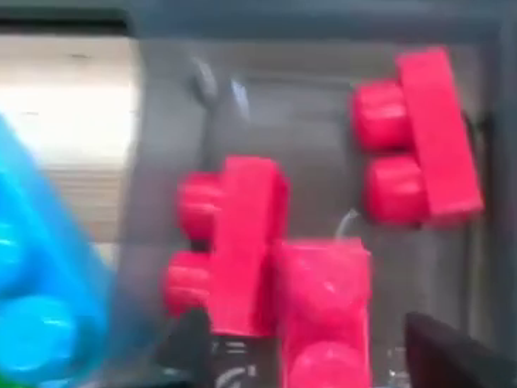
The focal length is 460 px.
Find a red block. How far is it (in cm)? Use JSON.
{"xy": [234, 201], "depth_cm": 16.0}
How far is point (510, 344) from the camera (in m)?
0.174
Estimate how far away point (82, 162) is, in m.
0.205
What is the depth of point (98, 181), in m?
0.204
